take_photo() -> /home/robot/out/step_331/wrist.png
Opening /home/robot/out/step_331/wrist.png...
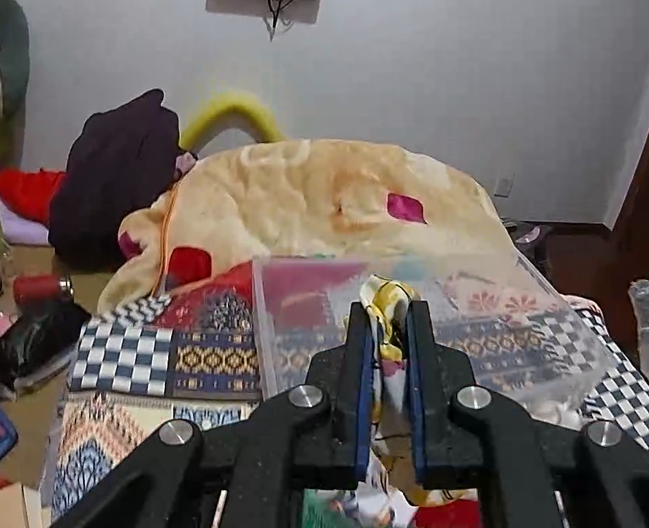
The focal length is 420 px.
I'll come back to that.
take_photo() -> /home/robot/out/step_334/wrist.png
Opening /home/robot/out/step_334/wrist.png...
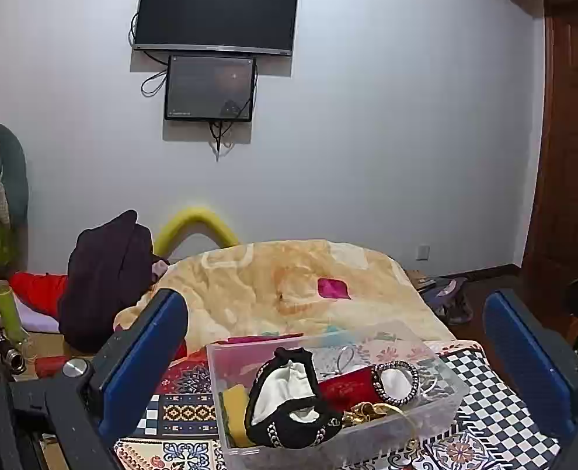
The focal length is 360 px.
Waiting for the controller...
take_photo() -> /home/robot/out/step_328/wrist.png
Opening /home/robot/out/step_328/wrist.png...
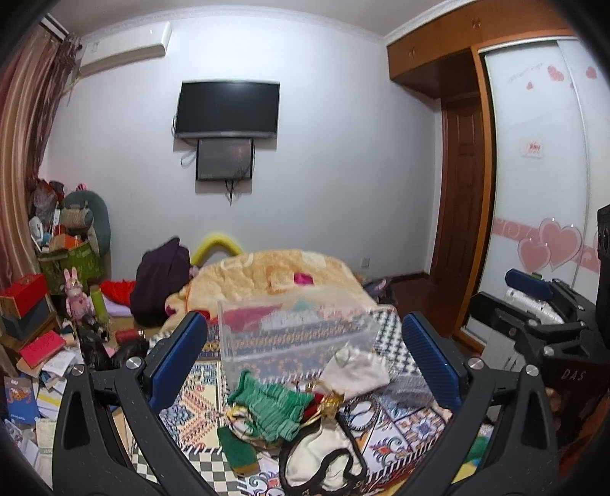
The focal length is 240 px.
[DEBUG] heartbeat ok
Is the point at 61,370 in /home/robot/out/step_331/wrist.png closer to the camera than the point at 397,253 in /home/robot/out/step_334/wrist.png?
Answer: yes
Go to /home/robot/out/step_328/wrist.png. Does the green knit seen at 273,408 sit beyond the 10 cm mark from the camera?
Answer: yes
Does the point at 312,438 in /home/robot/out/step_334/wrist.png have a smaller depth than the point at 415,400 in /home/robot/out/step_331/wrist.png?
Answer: no
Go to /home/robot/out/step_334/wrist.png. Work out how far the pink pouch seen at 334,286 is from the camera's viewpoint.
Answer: approximately 96.0 cm
